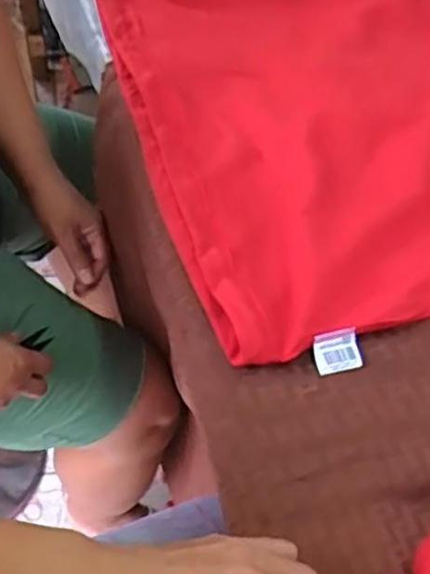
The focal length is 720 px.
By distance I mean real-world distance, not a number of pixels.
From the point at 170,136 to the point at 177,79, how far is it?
0.080m

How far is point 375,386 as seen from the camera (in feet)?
1.712

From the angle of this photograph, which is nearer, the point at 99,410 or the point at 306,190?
the point at 306,190

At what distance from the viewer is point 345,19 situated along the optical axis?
2.627 feet

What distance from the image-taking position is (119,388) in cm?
73.0

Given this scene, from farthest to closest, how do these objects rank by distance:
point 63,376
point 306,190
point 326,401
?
point 63,376 > point 306,190 > point 326,401

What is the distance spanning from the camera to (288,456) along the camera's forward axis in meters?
0.477

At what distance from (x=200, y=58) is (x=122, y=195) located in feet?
0.509

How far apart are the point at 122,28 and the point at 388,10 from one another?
0.922 feet

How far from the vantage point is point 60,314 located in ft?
2.406

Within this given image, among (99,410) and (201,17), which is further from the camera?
(201,17)

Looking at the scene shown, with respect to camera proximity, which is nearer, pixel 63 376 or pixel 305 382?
pixel 305 382

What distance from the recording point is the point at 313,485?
46.4 centimetres

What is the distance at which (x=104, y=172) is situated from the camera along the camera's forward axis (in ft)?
2.413

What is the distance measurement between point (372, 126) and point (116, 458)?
423 mm

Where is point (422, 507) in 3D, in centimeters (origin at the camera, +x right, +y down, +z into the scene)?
(14.2, 15.0, 47.4)

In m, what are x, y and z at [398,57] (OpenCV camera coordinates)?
(0.179, -0.218, 0.761)

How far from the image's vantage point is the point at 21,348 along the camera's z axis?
0.626 m

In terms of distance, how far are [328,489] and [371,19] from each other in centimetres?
53.5

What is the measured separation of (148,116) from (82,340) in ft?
0.734

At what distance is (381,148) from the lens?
663 millimetres

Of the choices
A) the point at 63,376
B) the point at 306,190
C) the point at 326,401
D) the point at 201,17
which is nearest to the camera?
the point at 326,401

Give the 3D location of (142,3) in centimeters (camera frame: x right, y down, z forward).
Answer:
(-7.5, -28.5, 80.9)
